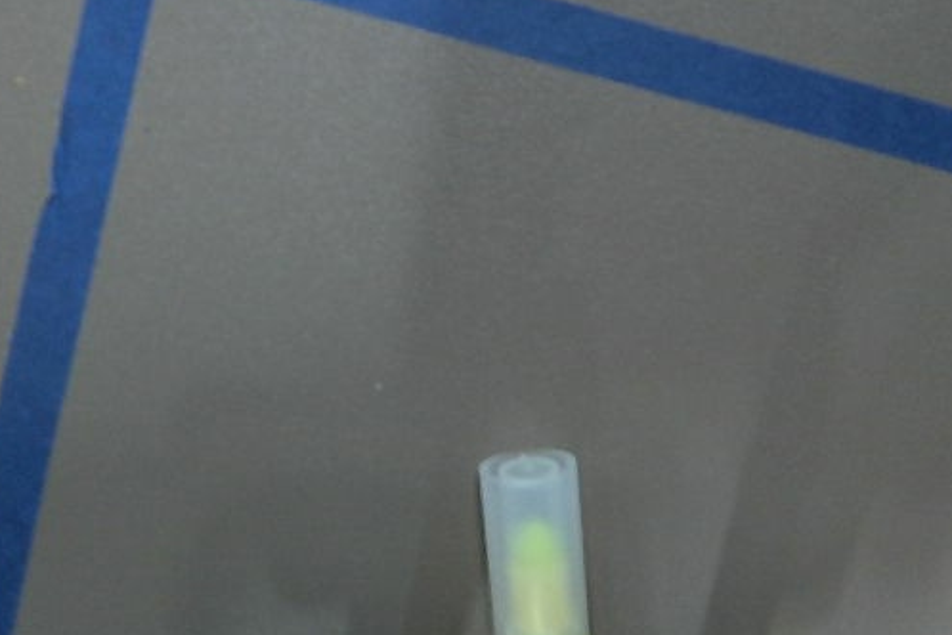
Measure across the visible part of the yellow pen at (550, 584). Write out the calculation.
Actual span ≈ 1.6 cm
Opposite edges: (488, 589), (586, 582)
Span in pixels = √((586 - 488)² + (589 - 582)²) = 98 px
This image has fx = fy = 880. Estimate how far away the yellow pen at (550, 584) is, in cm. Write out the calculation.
Distance from the camera = focal length × actual span / span in pixels = 880 × 1.6 / 98 = 14.4 cm
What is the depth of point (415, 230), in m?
0.14
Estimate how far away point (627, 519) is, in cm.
15.3
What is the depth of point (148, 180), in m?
0.14
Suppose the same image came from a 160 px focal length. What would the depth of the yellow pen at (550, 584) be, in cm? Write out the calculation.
Distance from the camera = focal length × actual span / span in pixels = 160 × 1.6 / 98 = 2.6 cm
